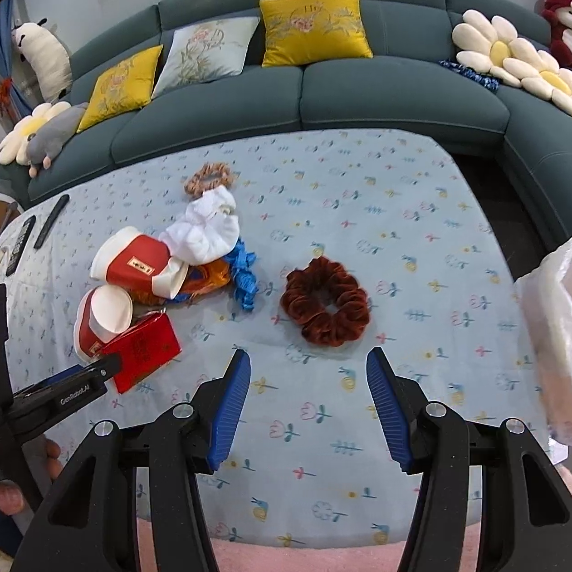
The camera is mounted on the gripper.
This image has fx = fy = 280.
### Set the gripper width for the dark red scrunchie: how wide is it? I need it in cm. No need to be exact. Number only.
6

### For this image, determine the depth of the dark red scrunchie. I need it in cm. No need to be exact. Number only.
22

